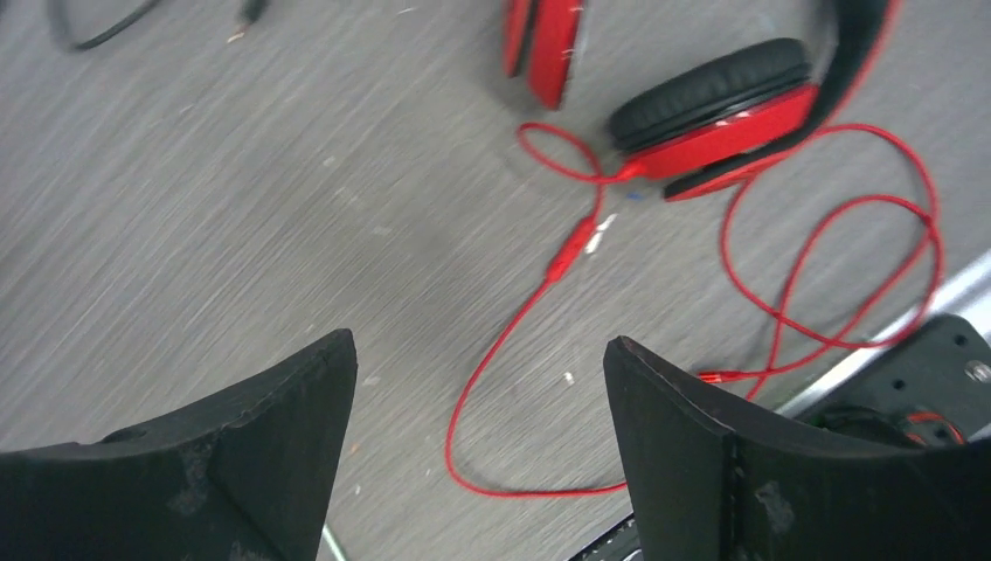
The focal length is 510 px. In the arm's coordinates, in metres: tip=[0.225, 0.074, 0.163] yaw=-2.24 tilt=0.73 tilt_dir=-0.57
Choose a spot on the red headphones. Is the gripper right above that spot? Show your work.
Red headphones: at (713, 125)
Where the gripper would land: (506, 277)
Gap right in the picture ≈ 0.088 m
Gap up in the picture ≈ 0.074 m
Picture right, in the arm's axes = (cos(yaw), sin(yaw)) = (cos(-2.24), sin(-2.24)) = (-0.620, -0.784)
Picture up, in the arm's axes = (-sin(yaw), cos(yaw)) = (0.784, -0.620)
Move = gap right × picture right + gap up × picture up = 0.088 × (-0.620, -0.784) + 0.074 × (0.784, -0.620) = (0.003, -0.115) m
Target = tip + move = (0.225, 0.074) + (0.003, -0.115) = (0.228, -0.041) m
Length of the move = √(0.003² + (-0.115)²) = 0.115 m
Lined up (within 0.02 m)? 0.115 ≥ 0.02, so no
